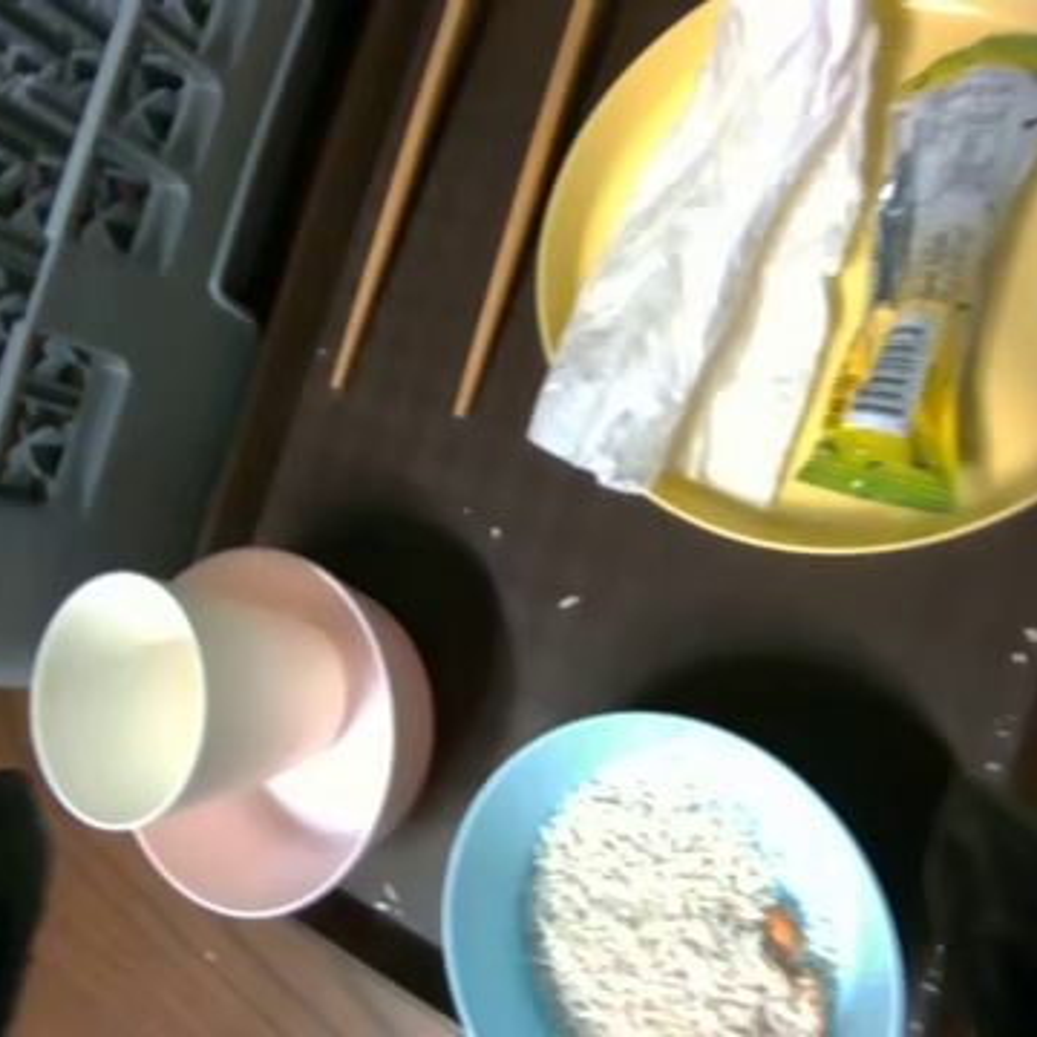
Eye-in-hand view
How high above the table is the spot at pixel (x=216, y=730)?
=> 8.6cm
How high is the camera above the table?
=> 29.1cm
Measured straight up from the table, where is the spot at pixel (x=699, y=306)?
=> 2.8cm
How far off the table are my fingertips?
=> 20.4cm
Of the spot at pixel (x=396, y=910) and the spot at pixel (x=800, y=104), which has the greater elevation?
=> The spot at pixel (x=800, y=104)
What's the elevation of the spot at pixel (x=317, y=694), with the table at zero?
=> 4.0cm
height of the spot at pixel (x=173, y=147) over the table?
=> 5.8cm
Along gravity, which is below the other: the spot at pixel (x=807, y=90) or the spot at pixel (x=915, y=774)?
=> The spot at pixel (x=915, y=774)
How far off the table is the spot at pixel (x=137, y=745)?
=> 5.7cm
